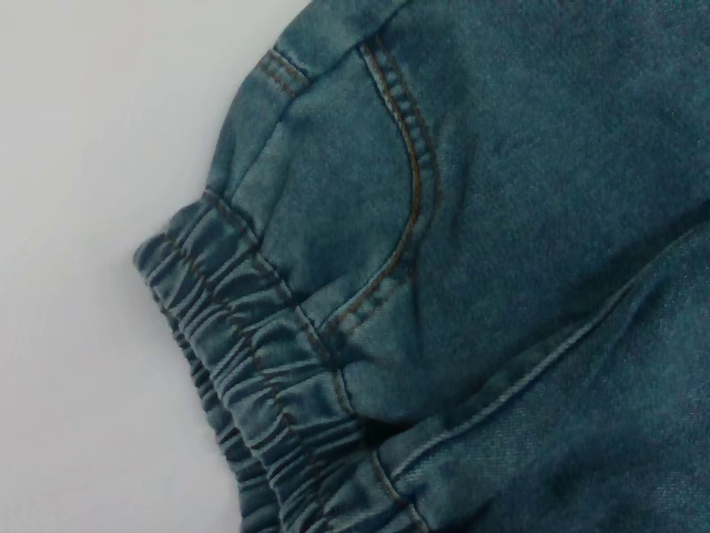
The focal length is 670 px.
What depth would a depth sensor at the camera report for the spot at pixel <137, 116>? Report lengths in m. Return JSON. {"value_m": 0.274}
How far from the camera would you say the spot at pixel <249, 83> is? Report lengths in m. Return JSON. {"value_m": 0.260}
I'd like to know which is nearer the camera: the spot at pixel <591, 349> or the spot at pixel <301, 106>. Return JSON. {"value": "spot at pixel <591, 349>"}
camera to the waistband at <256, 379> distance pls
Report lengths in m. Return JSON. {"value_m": 0.245}
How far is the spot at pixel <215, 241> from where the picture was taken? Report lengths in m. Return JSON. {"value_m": 0.255}
